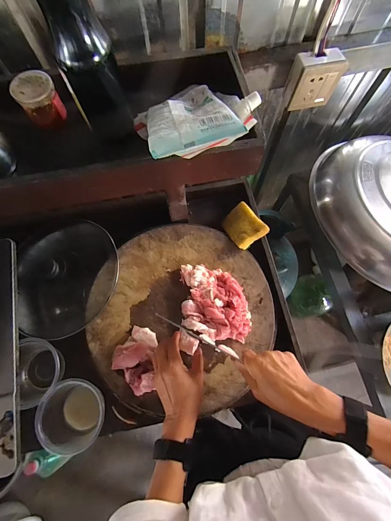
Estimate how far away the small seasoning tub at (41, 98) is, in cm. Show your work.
Endpoints: (24, 71), (52, 126)
Real size ≈ 9.3 cm
Apparent size = √((52 - 24)² + (126 - 71)²) = 62 px
Focal length ≈ 260 px
Depth = focal length · real size / apparent size = 260 · 9.3 / 62 = 39.0 cm
